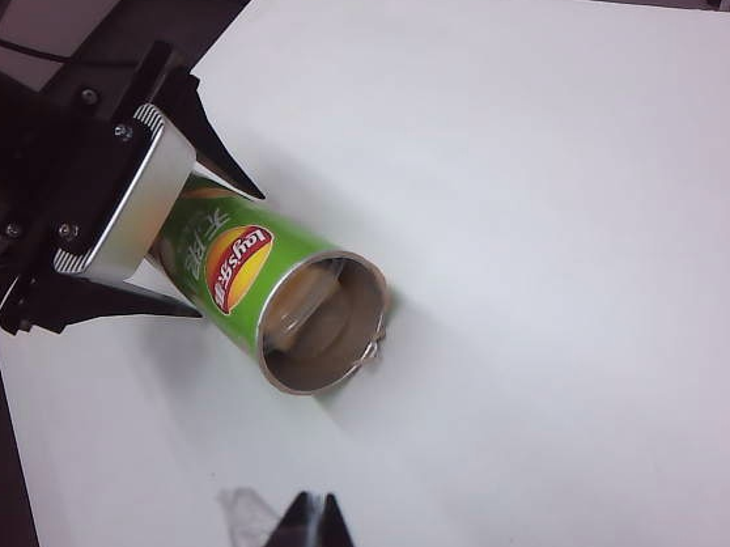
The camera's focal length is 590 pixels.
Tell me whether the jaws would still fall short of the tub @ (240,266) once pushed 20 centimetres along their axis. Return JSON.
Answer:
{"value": false}
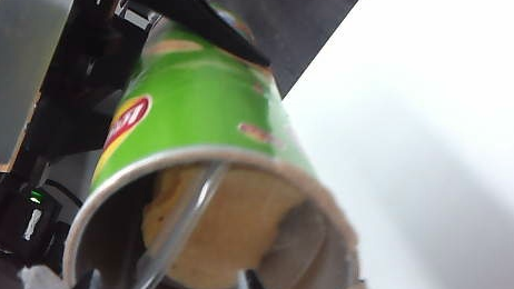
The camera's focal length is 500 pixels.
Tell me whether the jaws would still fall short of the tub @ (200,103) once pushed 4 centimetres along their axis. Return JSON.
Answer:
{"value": true}
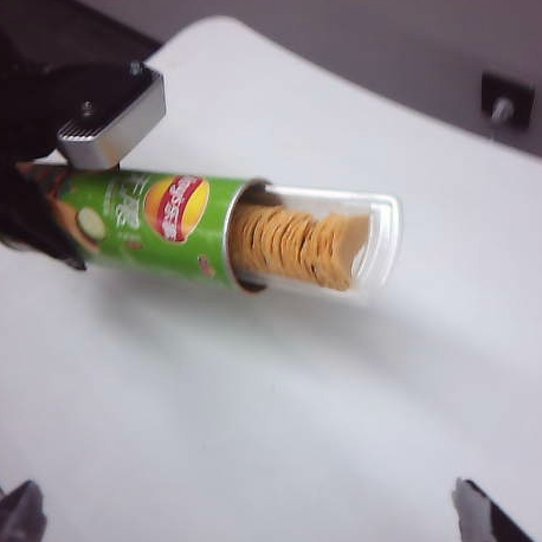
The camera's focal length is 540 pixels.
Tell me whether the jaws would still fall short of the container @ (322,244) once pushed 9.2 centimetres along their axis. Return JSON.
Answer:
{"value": true}
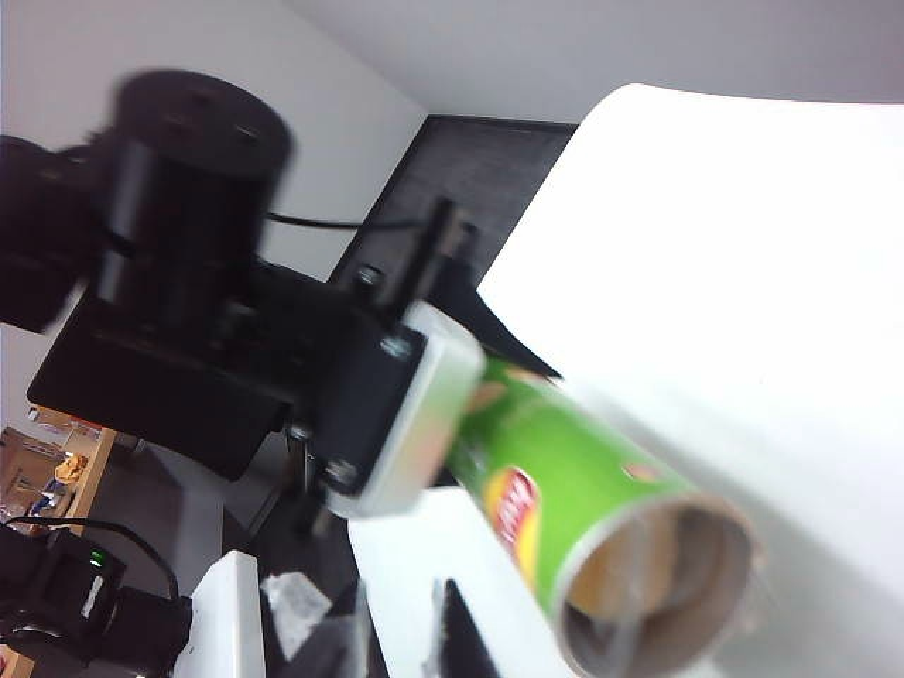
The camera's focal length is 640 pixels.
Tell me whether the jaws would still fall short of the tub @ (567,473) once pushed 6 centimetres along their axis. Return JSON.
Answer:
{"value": true}
